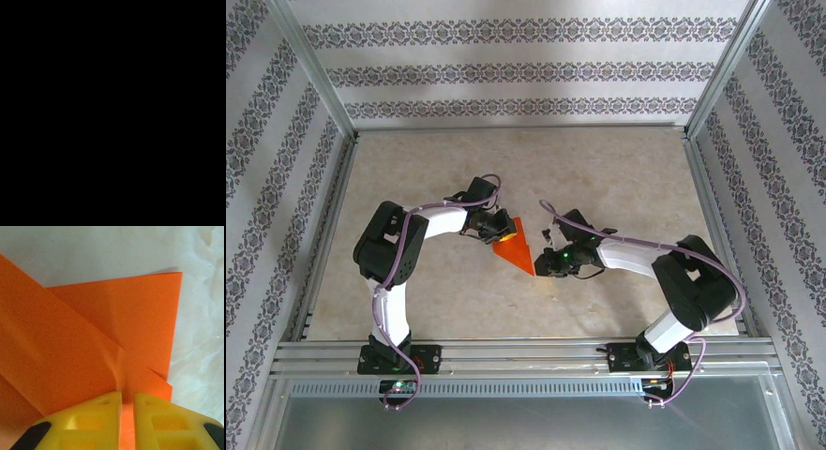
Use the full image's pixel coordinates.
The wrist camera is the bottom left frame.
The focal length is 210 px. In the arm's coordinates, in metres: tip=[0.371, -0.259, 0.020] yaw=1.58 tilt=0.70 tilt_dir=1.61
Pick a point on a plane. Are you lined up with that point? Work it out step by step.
Plane: pixel (67, 346)
Where the gripper would land if lowered straight down: (125, 399)
Offset right in the image ≈ -0.023 m
Offset up in the image ≈ 0.036 m
Image right, in the arm's axes = (cos(yaw), sin(yaw)) = (cos(1.58), sin(1.58)) = (-0.009, 1.000)
Image up, in the arm's axes = (-sin(yaw), cos(yaw)) = (-1.000, -0.009)
Move = offset right · image right + offset up · image up = -0.023 · (-0.009, 1.000) + 0.036 · (-1.000, -0.009) = (-0.036, -0.023) m
New position = tip + move = (0.371, -0.259) + (-0.036, -0.023) = (0.335, -0.282) m
Length of the move = √((-0.036)² + (-0.023)²) = 0.043 m
Lined up (within 0.02 m)? 0.043 ≥ 0.02, so no
